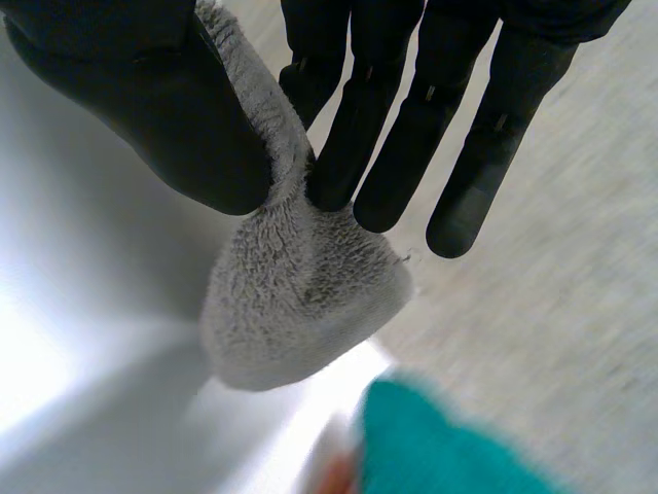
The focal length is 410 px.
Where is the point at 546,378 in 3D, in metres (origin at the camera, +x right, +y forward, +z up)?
(0.272, 0.494, -0.165)

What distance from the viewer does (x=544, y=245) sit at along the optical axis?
1.551 ft

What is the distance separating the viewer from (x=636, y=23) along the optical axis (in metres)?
0.417

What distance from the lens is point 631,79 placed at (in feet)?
1.400

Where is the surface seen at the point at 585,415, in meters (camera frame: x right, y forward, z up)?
(0.316, 0.487, -0.208)

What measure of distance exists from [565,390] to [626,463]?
4.27 inches

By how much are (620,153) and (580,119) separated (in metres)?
0.056

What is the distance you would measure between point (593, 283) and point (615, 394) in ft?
0.448

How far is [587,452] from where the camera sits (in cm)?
49.2

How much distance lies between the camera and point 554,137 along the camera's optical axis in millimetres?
457

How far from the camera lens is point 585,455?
1.618ft

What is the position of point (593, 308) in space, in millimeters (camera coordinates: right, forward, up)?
(313, 468, -75)

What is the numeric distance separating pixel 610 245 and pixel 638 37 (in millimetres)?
219

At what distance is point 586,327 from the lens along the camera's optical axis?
1.552 ft

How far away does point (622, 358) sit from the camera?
46.6 cm

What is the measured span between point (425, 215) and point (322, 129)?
17.7cm

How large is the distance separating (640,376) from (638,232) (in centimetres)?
16.8

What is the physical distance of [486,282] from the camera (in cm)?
49.7
